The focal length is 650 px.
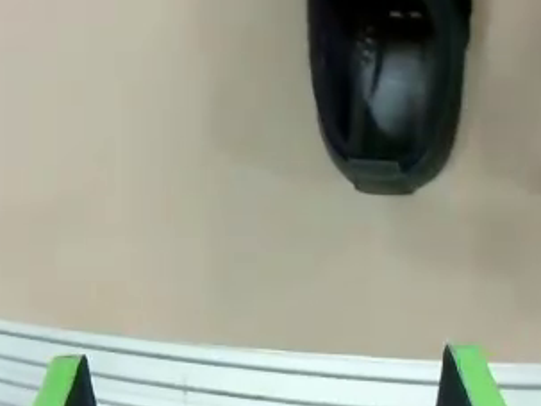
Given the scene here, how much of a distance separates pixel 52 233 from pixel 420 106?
0.293 m

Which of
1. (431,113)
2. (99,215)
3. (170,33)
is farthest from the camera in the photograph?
(99,215)

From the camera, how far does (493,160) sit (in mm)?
366

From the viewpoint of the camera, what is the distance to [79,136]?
0.445 meters

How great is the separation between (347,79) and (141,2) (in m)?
0.187

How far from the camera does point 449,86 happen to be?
0.964 feet

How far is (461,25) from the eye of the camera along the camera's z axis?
29.9cm

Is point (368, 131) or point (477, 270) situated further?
point (477, 270)

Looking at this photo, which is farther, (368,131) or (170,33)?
(170,33)

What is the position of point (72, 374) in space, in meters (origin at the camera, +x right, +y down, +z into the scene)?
(-0.040, 0.035, 0.124)

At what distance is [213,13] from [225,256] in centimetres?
15.9

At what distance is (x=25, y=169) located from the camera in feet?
1.521

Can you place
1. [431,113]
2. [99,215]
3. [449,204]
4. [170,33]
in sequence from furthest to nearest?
[99,215]
[170,33]
[449,204]
[431,113]

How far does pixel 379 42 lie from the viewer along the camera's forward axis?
0.992 feet

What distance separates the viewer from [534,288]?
37.0 centimetres

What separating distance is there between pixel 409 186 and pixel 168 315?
0.209 meters

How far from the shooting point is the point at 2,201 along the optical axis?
47.5cm

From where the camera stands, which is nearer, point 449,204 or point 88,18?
point 449,204

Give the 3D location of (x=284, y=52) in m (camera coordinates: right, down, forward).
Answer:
(0.009, -0.093, 0.393)

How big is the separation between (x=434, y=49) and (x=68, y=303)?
0.326 m

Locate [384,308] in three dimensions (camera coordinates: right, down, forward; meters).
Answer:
(0.072, 0.066, 0.399)

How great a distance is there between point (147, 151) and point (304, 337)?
162 millimetres

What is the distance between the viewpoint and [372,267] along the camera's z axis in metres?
0.398
